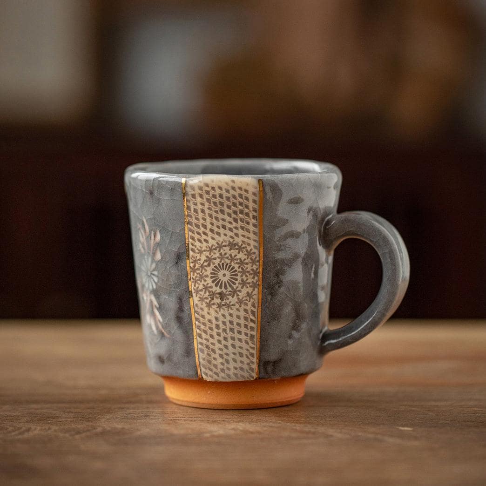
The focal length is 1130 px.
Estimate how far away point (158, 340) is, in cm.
44.2
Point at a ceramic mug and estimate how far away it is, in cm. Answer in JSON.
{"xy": [247, 275], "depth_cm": 42.4}
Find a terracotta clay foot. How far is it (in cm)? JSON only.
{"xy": [234, 392], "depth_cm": 43.9}
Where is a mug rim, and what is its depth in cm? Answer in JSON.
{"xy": [235, 163], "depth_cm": 49.1}
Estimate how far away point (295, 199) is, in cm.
42.6
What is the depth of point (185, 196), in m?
0.419
